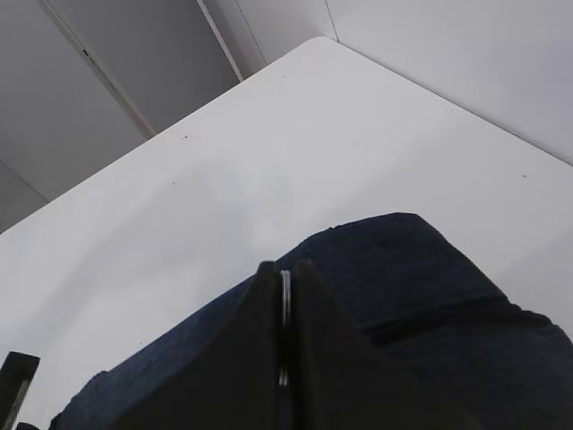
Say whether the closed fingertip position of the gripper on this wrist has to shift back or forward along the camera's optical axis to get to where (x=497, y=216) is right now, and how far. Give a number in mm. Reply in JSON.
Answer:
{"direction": "forward", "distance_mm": 269}

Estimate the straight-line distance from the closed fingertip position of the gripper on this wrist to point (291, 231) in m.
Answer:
0.35

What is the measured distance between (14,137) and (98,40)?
0.33 metres

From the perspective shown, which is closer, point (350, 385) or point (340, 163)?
point (350, 385)

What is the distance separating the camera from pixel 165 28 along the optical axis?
3.951 ft

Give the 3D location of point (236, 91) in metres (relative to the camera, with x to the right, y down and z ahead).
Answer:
(-0.087, -0.180, 0.742)

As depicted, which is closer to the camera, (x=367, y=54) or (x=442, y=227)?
(x=442, y=227)

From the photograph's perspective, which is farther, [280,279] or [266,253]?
[266,253]

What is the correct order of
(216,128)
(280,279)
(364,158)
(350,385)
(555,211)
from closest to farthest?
(350,385)
(280,279)
(555,211)
(364,158)
(216,128)

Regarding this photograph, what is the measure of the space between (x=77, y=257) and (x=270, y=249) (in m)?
0.29

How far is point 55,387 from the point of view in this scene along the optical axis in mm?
450

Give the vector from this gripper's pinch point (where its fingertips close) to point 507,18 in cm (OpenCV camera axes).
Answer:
(18.1, -17.3, 24.2)

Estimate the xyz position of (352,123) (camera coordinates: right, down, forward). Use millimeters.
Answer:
(82, -96, 562)

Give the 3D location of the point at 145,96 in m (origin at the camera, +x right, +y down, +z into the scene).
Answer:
(-0.411, -0.294, 1.271)

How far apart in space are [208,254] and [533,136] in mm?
352

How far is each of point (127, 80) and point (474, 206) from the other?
1078 mm

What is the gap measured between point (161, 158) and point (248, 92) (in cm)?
17.7

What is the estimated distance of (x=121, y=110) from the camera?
1.26 metres

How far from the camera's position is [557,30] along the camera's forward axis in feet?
1.07

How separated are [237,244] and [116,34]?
91.0 centimetres

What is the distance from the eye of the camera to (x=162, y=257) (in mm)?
524

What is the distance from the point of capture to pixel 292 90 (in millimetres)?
677

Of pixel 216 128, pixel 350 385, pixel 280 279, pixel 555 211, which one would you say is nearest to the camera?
pixel 350 385

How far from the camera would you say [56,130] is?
1.19 m

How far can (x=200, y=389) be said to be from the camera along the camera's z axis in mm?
64

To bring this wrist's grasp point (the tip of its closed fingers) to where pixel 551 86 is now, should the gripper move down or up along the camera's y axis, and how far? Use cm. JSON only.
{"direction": "up", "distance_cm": 11.7}

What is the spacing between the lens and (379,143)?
51.5 cm
